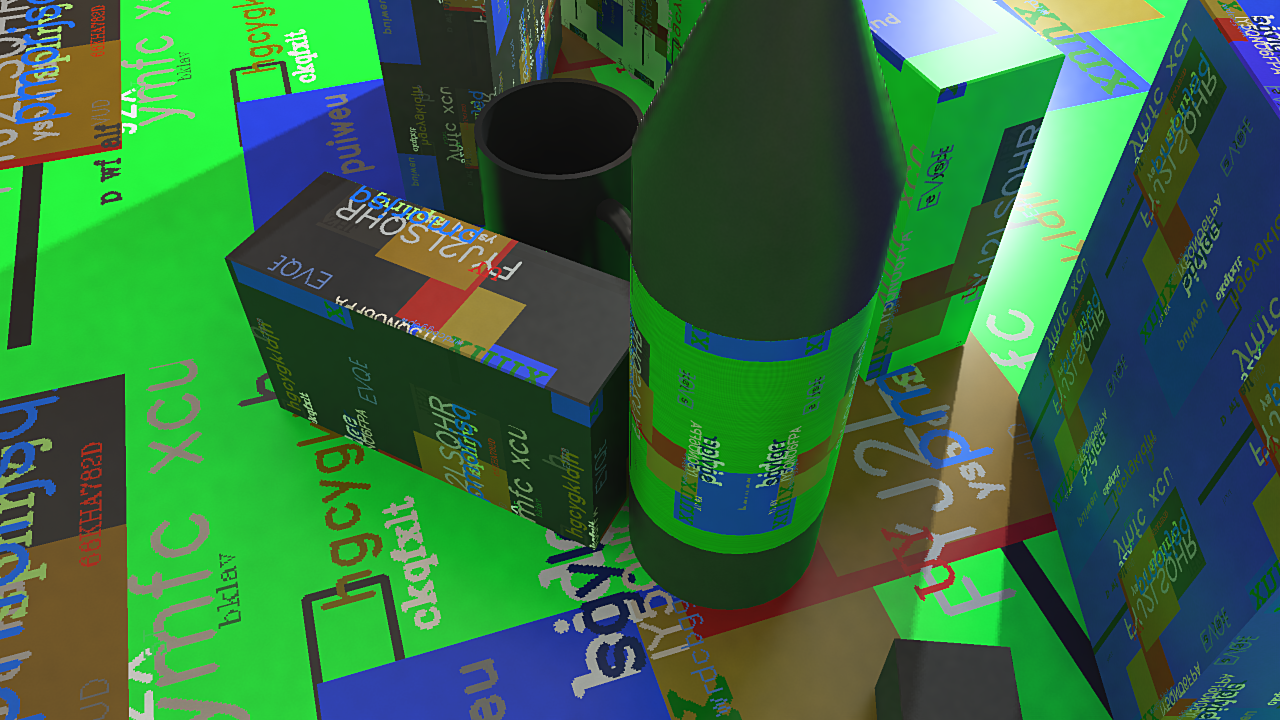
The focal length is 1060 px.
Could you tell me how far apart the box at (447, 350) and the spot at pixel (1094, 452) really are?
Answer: Around 24.2cm.
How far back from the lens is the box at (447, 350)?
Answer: Around 37.3cm.
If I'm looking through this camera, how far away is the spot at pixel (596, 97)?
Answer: Around 46.6cm.
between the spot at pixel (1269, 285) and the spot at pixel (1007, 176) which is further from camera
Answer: The spot at pixel (1007, 176).
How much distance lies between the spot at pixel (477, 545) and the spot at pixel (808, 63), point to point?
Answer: Around 24.9cm.
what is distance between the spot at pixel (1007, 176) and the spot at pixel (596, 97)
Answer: Around 17.7cm.
